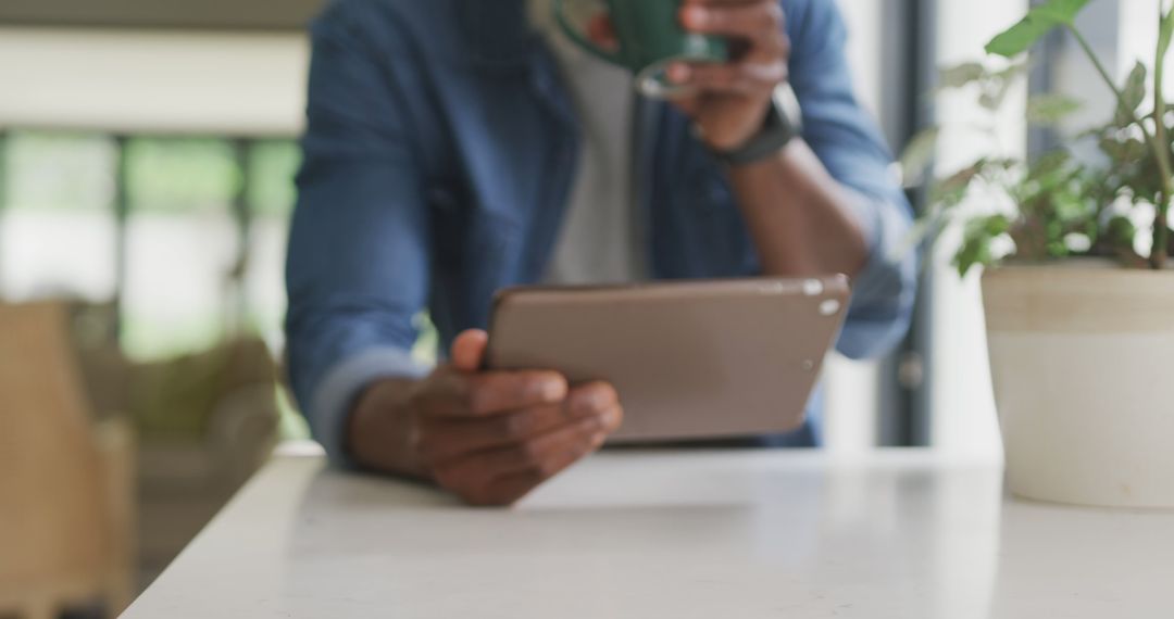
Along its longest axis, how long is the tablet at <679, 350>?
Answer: 18 centimeters
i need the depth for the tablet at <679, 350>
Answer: 108 centimeters
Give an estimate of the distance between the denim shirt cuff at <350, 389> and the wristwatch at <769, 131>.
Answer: 33 centimeters
